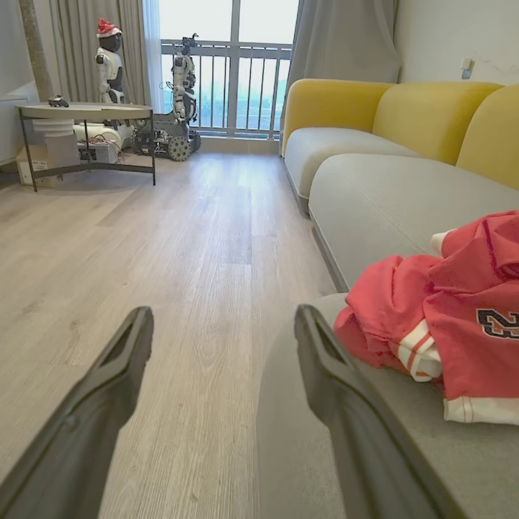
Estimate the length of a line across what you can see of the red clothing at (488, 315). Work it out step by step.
Physical size ≈ 16.0 cm
Endpoints: (484, 218), (493, 421)
Size in the image = √((493 - 484)² + (421 - 218)²) = 203 px
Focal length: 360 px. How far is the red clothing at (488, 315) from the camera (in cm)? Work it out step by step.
Depth = focal length × physical size / size in the image = 360 × 16.0 / 203 = 28.4 cm
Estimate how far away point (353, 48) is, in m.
3.07
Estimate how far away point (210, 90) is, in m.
3.66
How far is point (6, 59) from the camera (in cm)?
252.5
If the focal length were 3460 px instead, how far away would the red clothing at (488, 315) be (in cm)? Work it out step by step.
Depth = focal length × physical size / size in the image = 3460 × 16.0 / 203 = 272.7 cm
